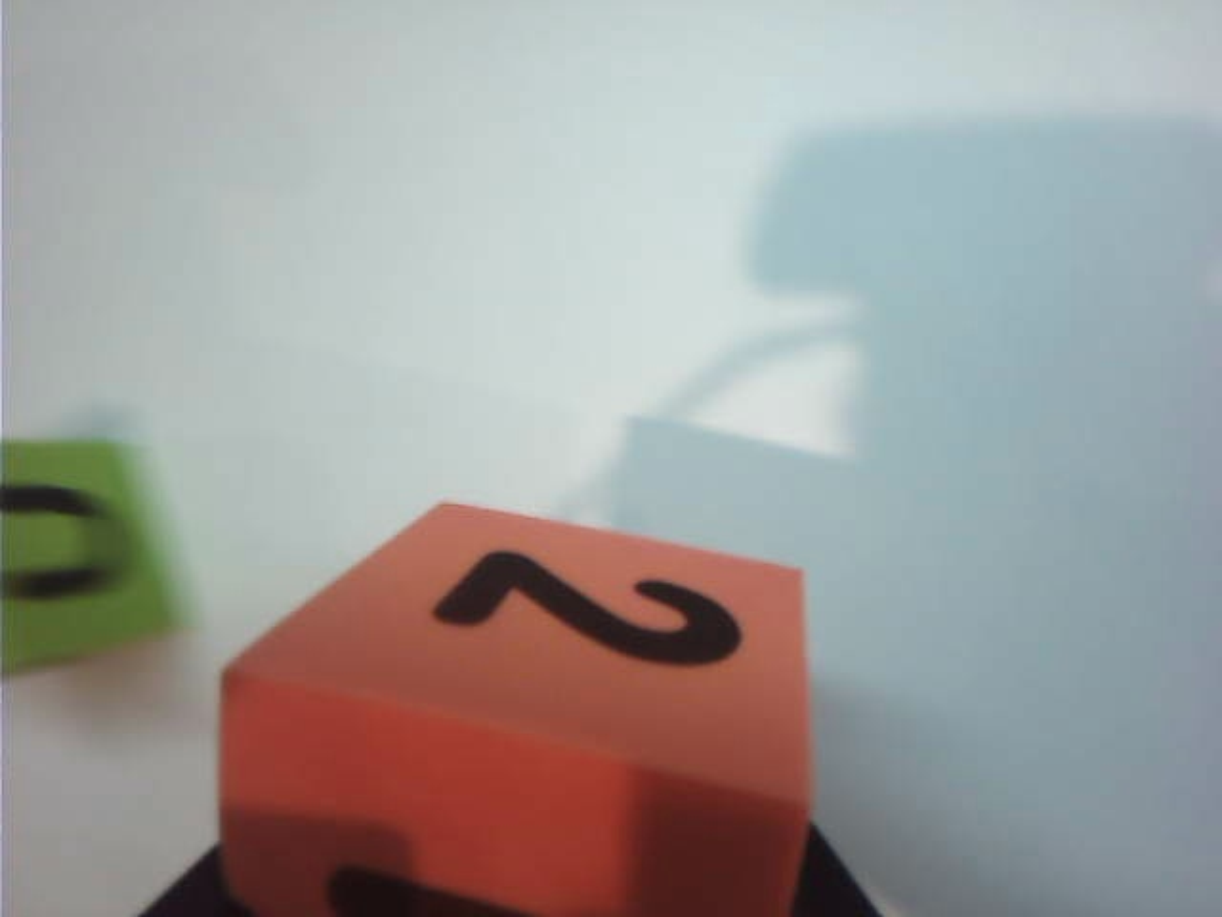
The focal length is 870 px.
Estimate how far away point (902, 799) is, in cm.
17.5
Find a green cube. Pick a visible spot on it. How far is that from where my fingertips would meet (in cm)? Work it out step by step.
Where the fingertips would meet: pixel (540, 794), depth ≈ 9.6 cm
Green cube: pixel (86, 587), depth ≈ 20.8 cm
Forward = object depth - fingertip depth = 20.8 - 9.6 = 11.2 cm
Right of the fingertips ≈ -11.8 cm
Down from the fingertips ≈ -0.6 cm
Straight-line distance = √(forward² + right² + down²) = √(11.2² + (-11.8)² + (-0.6)²) = 16.3 cm
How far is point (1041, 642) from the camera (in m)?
0.164
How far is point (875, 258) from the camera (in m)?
0.166
